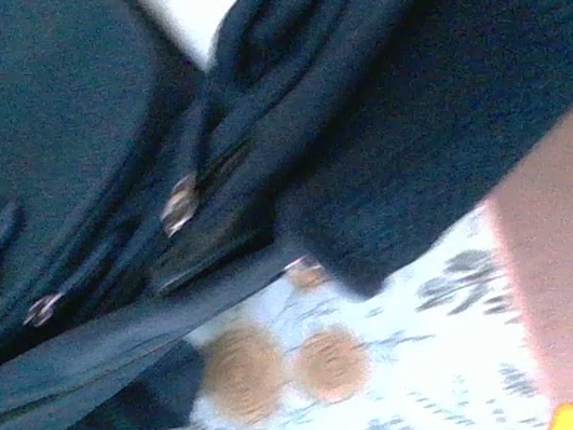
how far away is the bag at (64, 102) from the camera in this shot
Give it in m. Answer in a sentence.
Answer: The distance between the camera and the bag at (64, 102) comes out to 0.219 metres.
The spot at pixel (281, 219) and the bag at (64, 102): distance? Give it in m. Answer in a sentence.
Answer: The straight-line distance between the spot at pixel (281, 219) and the bag at (64, 102) is 0.129 metres.
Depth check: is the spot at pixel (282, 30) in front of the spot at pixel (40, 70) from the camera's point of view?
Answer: yes
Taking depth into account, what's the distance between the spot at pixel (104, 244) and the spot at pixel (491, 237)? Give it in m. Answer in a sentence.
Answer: The real-world distance between the spot at pixel (104, 244) and the spot at pixel (491, 237) is approximately 0.129 metres.
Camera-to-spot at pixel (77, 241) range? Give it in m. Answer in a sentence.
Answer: From where the picture was taken, the spot at pixel (77, 241) is about 0.186 metres away.
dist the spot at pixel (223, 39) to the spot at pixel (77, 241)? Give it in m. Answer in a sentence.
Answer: A straight line from the spot at pixel (223, 39) to the spot at pixel (77, 241) would be 0.080 metres long.
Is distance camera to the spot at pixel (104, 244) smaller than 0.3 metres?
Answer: yes
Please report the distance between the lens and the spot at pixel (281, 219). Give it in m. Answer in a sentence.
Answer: The spot at pixel (281, 219) lies at roughly 0.133 metres from the camera.
